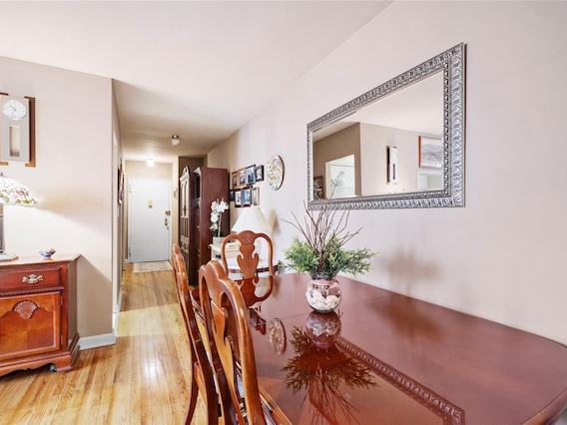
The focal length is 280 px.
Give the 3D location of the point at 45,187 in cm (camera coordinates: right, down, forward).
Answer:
(-205, -22, 245)

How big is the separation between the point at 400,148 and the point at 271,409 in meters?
1.40

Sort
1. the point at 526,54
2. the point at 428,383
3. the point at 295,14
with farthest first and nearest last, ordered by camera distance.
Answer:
the point at 295,14 > the point at 526,54 > the point at 428,383

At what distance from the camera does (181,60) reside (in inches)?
92.2

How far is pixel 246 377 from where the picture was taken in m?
0.61

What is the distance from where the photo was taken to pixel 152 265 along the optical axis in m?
6.53

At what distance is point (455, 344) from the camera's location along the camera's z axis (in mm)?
922

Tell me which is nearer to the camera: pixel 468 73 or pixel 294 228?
pixel 468 73

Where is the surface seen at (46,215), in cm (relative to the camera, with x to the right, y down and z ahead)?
(-204, 3, 244)

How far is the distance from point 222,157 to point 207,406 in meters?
4.47

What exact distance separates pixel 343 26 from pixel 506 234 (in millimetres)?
1626

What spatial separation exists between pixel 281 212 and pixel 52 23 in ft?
7.48

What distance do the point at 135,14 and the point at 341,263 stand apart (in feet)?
6.50

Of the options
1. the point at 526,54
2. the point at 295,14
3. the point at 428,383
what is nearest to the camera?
the point at 428,383

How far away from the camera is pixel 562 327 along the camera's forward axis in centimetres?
97

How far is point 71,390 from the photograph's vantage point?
1.96 meters

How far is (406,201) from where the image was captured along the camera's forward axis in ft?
5.04

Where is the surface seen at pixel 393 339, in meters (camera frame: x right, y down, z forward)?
(0.38, 0.44, 0.96)

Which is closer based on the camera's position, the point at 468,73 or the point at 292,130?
the point at 468,73

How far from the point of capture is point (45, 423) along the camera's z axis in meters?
1.64

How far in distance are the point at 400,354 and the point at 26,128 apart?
3150mm

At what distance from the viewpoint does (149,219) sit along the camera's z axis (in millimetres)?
7057
